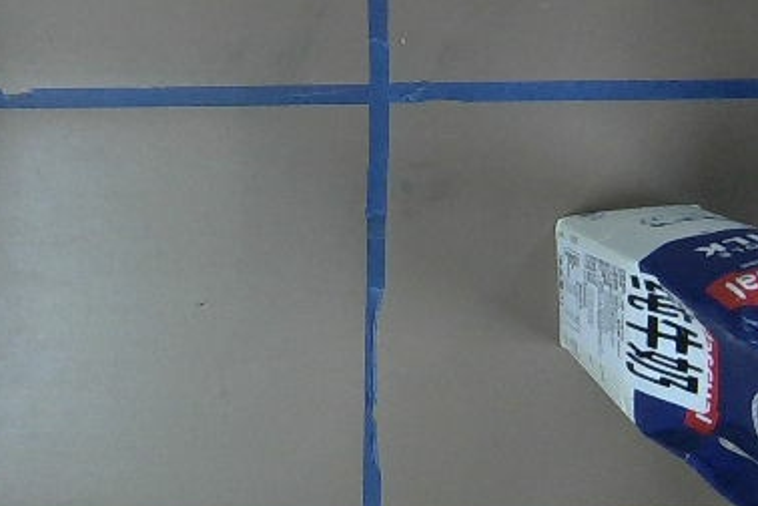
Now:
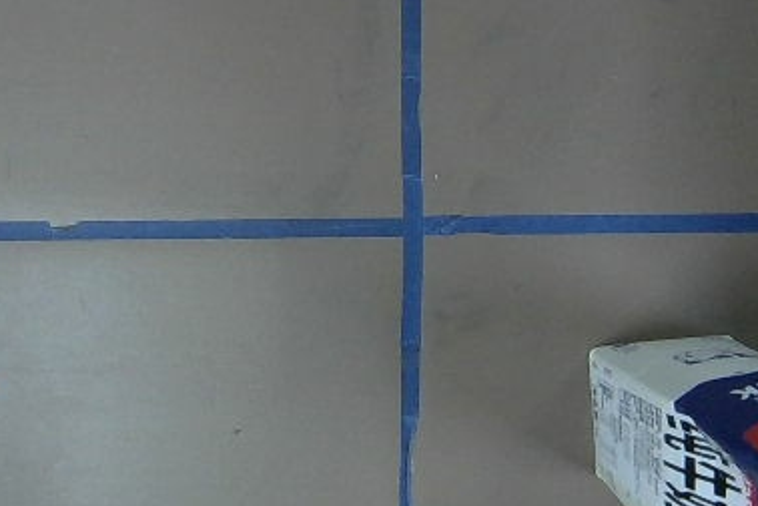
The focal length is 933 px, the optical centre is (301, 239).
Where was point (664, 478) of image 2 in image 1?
[627, 339]
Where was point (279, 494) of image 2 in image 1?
[244, 367]
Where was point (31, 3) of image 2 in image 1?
out of view
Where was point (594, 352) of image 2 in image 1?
[561, 221]
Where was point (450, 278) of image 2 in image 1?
[416, 147]
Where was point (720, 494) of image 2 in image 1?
[682, 352]
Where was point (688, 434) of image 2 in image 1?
[652, 293]
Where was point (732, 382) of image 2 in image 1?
[698, 240]
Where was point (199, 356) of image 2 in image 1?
[161, 228]
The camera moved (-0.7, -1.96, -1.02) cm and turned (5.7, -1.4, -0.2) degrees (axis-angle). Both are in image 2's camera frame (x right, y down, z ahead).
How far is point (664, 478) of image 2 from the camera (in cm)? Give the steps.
Match in image 1: (627, 339)
Lens distortion: small
Without the rotation = (627, 339) rotated by (-5.7, 1.4, 0.2) degrees = (658, 437)
Disparity in y = 437 − 478 = -41 px
Pixels from centre = 437 − 239 = 198 px
Depth = (focal length × move down − pixels from centre × move ahead) ÷ disparity = (933 × (-1.96) − 198 × (-1.02)) ÷ (-41) = (-1828.68 − (-201.96)) ÷ (-41) = -1626.72 ÷ (-41) = 39.7 cm
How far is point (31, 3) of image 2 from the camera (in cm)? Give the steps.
Match in image 1: out of view, so can't triangulate
Depth ≈ 47.6 cm
